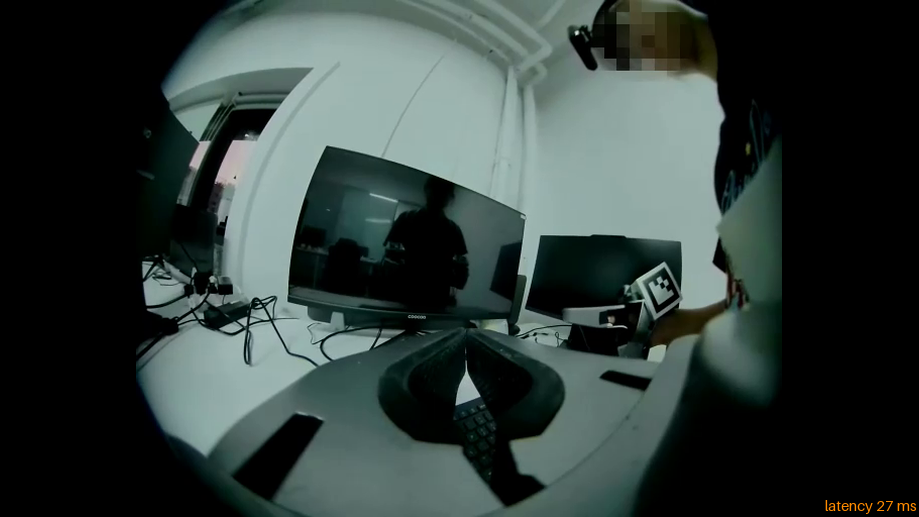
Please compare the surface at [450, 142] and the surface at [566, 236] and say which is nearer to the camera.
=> The surface at [566, 236]
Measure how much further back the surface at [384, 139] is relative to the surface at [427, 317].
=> Roughly 12.6 cm
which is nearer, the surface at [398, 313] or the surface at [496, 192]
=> The surface at [398, 313]
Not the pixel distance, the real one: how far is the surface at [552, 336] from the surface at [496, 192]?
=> Roughly 71.4 cm
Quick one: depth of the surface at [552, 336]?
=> Roughly 58.8 cm
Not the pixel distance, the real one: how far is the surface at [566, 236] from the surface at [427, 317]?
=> Roughly 58.5 cm
